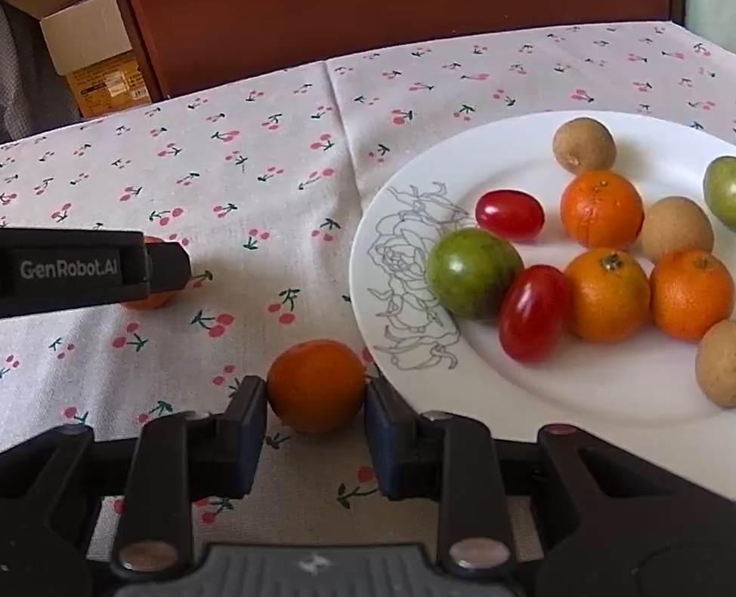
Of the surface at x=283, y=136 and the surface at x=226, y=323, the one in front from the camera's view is the surface at x=226, y=323.
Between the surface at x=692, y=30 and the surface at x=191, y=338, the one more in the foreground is the surface at x=191, y=338.
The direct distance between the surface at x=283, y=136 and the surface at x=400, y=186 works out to 0.105 metres.
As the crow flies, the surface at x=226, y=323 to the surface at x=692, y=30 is 0.438 metres.
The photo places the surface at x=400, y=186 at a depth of 0.234 metres.
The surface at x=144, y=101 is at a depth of 0.549 metres.
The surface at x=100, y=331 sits 0.215 metres from the camera.
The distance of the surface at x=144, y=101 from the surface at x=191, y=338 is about 0.446 metres.
